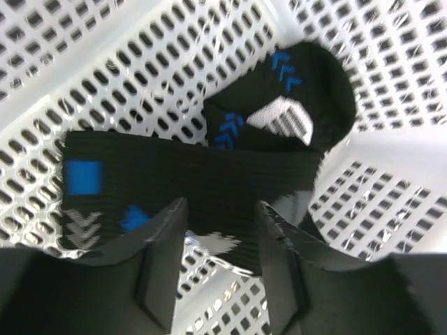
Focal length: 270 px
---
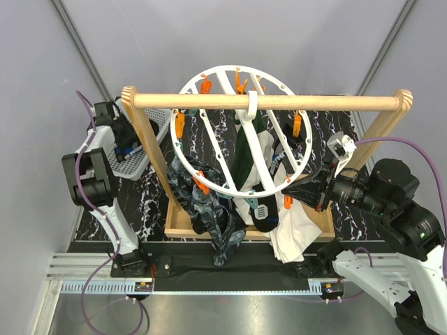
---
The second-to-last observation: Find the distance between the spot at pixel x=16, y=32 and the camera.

5.3 inches

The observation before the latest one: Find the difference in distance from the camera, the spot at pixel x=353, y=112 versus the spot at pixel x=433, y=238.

1.1 inches

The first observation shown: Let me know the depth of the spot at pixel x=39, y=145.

6.9 inches

